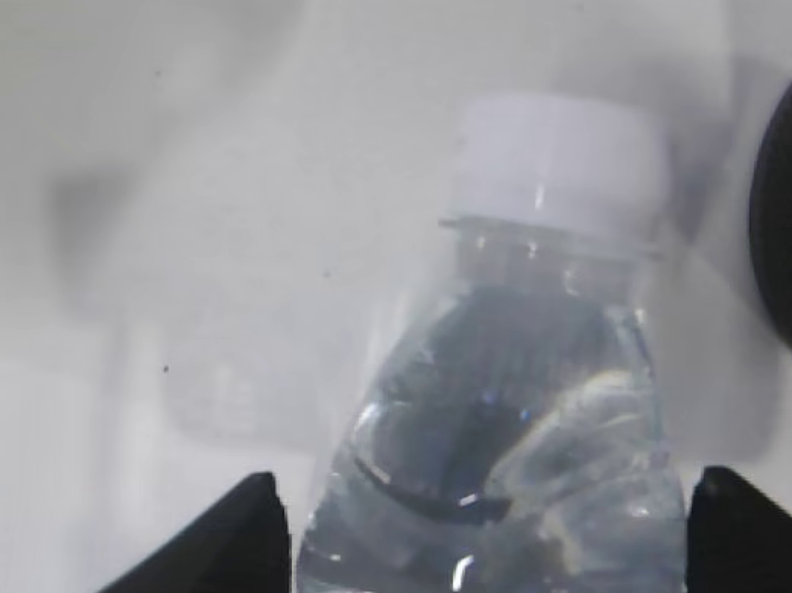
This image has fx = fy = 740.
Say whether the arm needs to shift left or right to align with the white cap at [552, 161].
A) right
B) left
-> A)
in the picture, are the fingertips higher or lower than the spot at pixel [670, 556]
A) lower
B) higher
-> B)
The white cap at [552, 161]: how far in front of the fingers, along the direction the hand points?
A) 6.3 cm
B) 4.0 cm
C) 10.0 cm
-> B)
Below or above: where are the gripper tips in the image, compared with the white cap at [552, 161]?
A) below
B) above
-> A)
